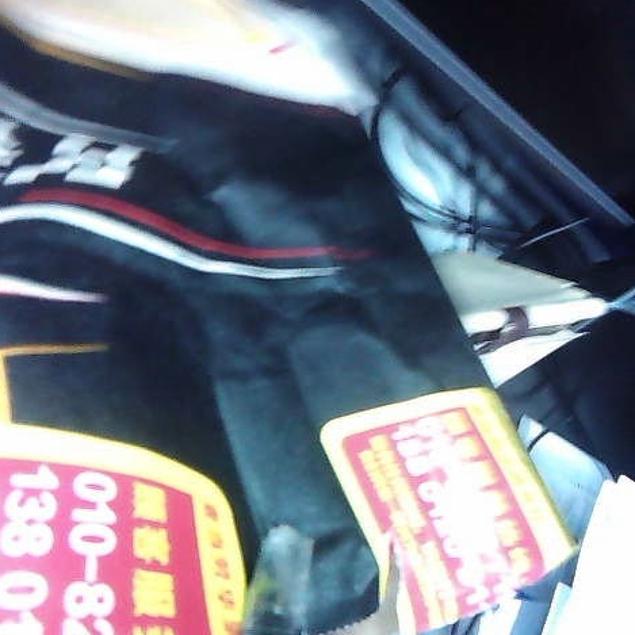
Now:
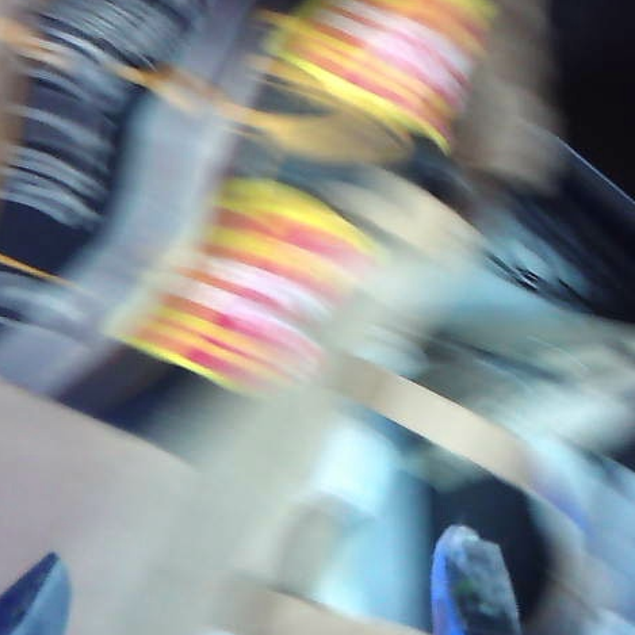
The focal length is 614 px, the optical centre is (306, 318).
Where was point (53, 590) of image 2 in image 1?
on the gripper
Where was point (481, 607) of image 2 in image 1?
on the gripper
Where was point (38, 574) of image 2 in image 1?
on the gripper
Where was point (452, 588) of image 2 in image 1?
on the gripper
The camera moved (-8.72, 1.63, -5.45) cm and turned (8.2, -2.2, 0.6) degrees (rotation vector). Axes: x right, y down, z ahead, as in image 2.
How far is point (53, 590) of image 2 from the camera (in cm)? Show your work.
Match in image 1: it moves with the camera, so can't triangulate
Estimated depth ≈ 9.0 cm
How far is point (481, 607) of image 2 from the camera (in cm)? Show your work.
Match in image 1: it moves with the camera, so can't triangulate
Estimated depth ≈ 8.4 cm
